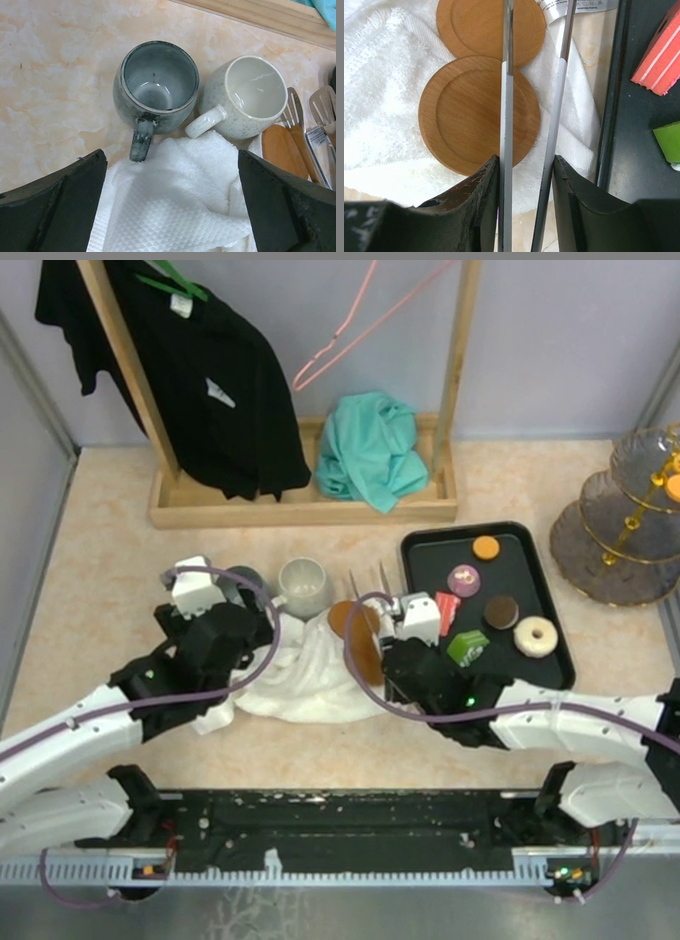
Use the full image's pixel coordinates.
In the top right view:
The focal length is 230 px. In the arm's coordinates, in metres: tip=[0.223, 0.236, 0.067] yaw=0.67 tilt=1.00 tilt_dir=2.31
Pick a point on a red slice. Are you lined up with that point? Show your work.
Red slice: at (679, 47)
Where the gripper would land if lowered straight down: (534, 158)
Offset right in the picture ≈ 0.113 m
Offset up in the picture ≈ 0.084 m
Picture right, in the arm's axes = (cos(yaw), sin(yaw)) = (cos(0.67), sin(0.67)) = (0.784, 0.621)
Picture up, in the arm's axes = (-sin(yaw), cos(yaw)) = (-0.621, 0.784)
Move = offset right * picture right + offset up * picture up = 0.113 * (0.784, 0.621) + 0.084 * (-0.621, 0.784) = (0.036, 0.136) m
Goal = tip + move = (0.223, 0.236) + (0.036, 0.136) = (0.259, 0.372) m
Length of the move = sqrt(0.036^2 + 0.136^2) = 0.141 m
Lined up (within 0.02 m)? 0.141 >= 0.02, so no
